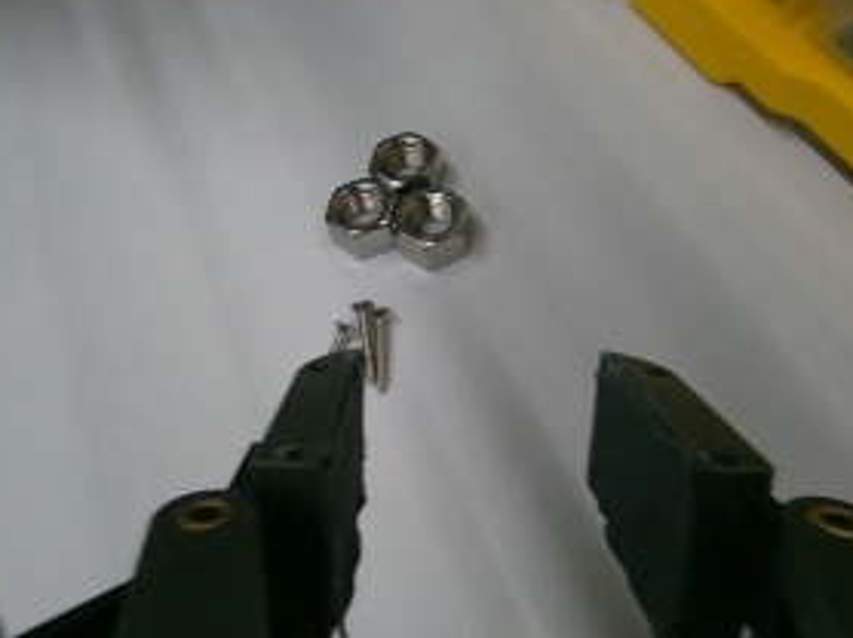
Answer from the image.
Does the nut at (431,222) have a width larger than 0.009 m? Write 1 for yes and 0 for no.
1
